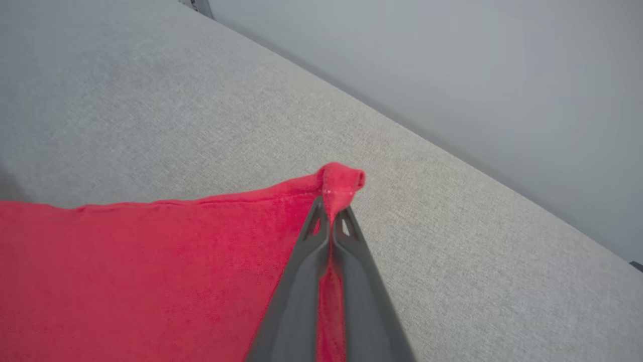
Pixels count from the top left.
the point at (298, 99) observed depth (cm) ... 28.1
est. distance the point at (462, 244) to the point at (462, 38) (cm) ... 28.1
the point at (80, 143) z-depth (cm) ... 22.2
nearest to cam (the point at (462, 38)|the point at (462, 244)) ... point at (462, 244)
the point at (436, 230) vs the point at (582, 167) closest ... point at (436, 230)
